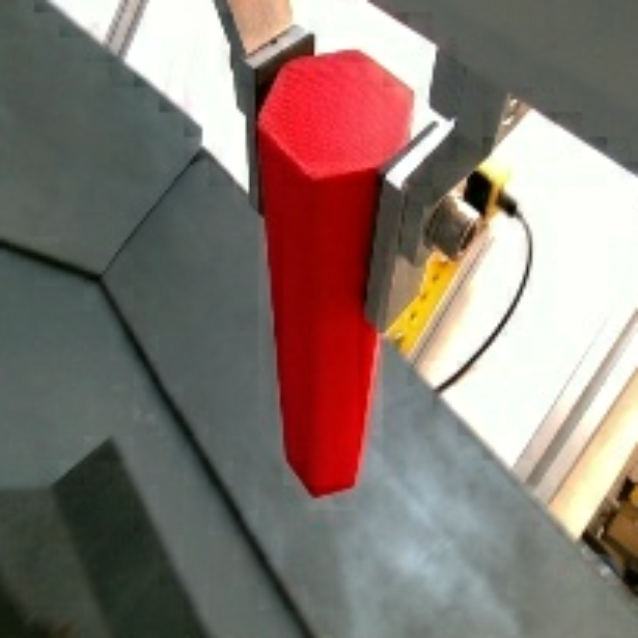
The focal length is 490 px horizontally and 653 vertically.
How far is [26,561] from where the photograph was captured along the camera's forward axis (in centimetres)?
23.4

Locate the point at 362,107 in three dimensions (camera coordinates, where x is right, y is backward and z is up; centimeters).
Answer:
(1.1, -12.8, 4.1)

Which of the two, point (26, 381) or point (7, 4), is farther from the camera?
point (7, 4)

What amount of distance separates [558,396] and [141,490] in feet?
1.230

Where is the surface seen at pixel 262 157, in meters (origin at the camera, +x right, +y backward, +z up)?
(-0.015, -0.133, 0.033)

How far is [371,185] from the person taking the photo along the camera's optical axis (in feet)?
0.396

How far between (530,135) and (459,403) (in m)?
0.245

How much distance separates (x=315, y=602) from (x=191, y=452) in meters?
0.147

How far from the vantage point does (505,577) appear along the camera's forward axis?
0.371 meters

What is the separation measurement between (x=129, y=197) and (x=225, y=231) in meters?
0.118

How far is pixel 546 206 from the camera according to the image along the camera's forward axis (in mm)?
543

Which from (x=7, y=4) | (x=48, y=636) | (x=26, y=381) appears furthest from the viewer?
(x=7, y=4)

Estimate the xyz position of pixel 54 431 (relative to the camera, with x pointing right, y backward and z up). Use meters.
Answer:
(-0.182, -0.324, -0.058)

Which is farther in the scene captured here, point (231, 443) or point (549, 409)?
point (549, 409)

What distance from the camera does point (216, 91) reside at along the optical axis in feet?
2.832

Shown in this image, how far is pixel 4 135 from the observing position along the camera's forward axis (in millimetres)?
451

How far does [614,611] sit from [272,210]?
373 mm

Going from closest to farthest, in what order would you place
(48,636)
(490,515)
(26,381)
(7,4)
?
1. (48,636)
2. (26,381)
3. (490,515)
4. (7,4)

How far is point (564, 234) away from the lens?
0.526 m

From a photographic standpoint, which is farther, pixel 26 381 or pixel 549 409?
pixel 549 409

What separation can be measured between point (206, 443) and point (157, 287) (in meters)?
0.168

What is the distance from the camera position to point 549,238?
534 mm

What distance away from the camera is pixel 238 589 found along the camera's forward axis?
33.6 cm
